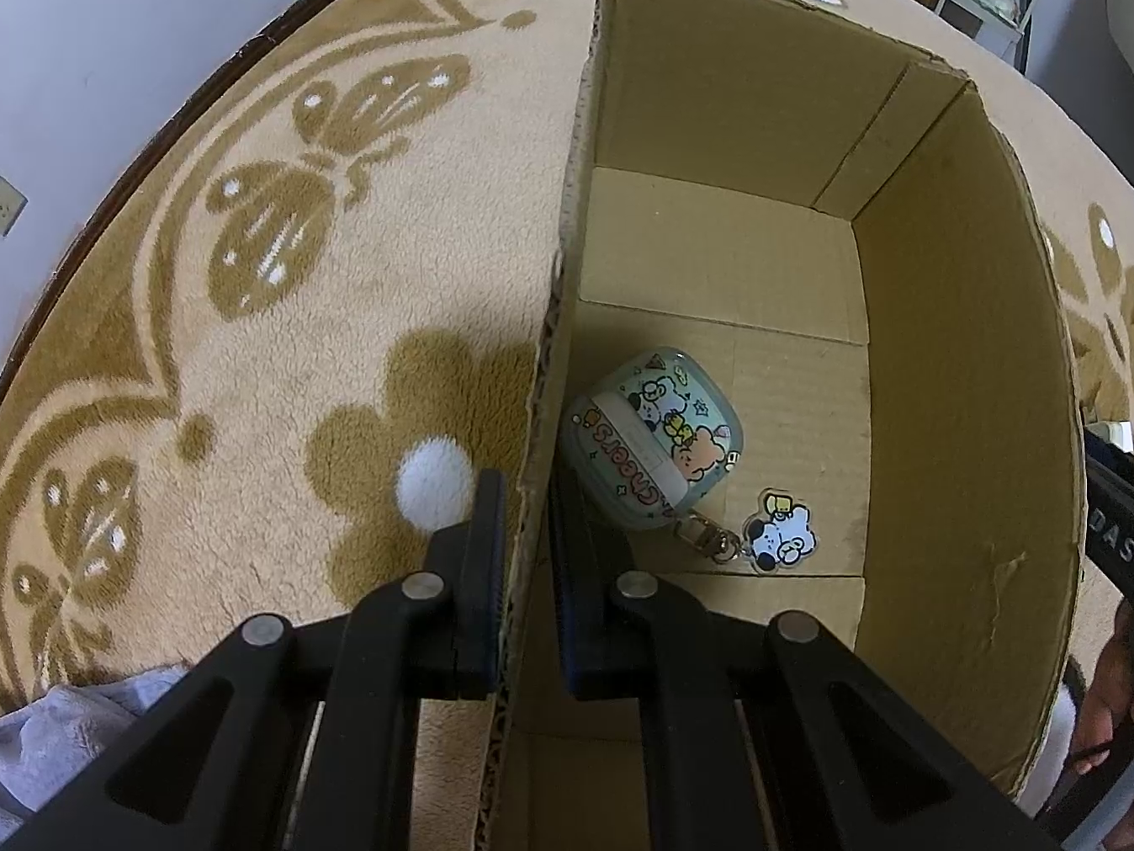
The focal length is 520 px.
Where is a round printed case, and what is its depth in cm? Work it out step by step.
Position in the image: (653, 434)
Edge pixels: (608, 376), (697, 501)
Size in the image = √((697 − 608)² + (501 − 376)²) = 153 px
Actual size ≈ 5.0 cm
Distance = focal length × actual size ÷ size in the image = 520 × 5.0 ÷ 153 = 17.0 cm
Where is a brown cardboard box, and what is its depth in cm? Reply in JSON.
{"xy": [797, 203], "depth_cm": 21.5}
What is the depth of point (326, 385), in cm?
20.5
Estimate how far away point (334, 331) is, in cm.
21.5
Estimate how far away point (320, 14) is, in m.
0.327
